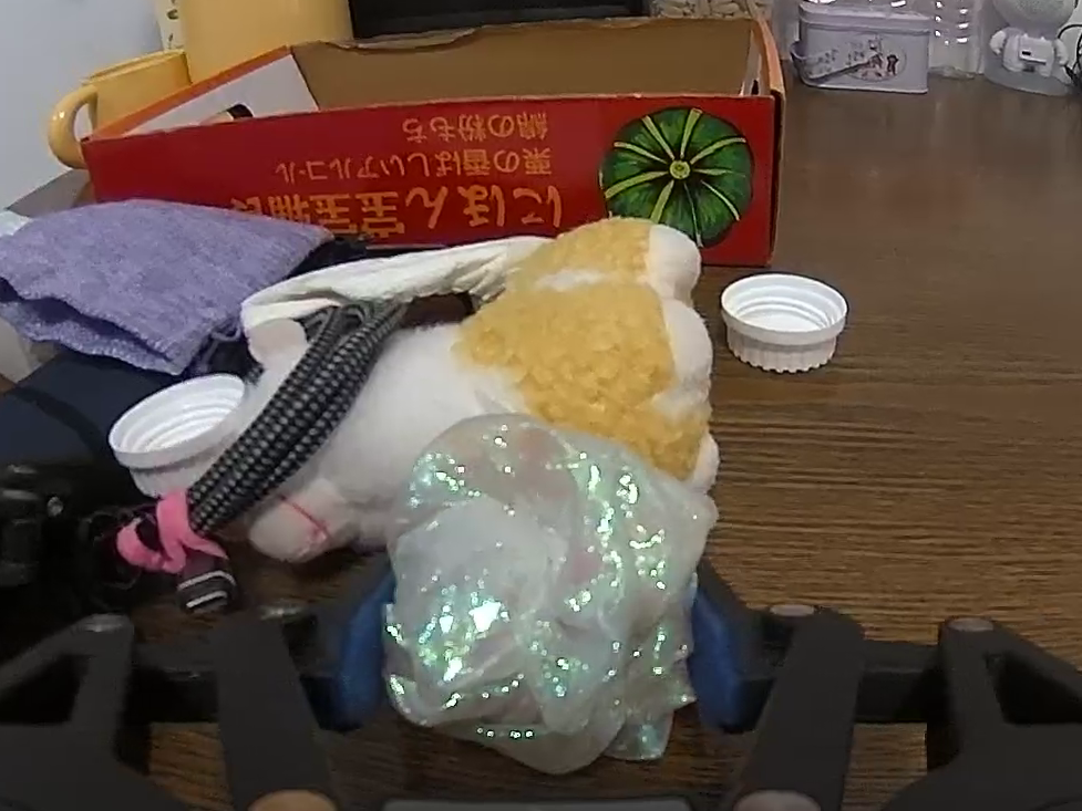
Prompt: If a sheet slid horizontally across the camera's lens and covered the white cap located at [177, 419] before the iridescent crinkly ball, which side did it come in from, left or right?
Response: left

Prompt: If you stood facing the lens, would the white-and-yellow plush toy be on your right compared to the white cap located at [177, 419]?
Response: no

Prompt: If you pan a magnifier downward starting at the photo's top edge, which of the iridescent crinkly ball or the white-and-yellow plush toy does it pass over first?
Response: the white-and-yellow plush toy

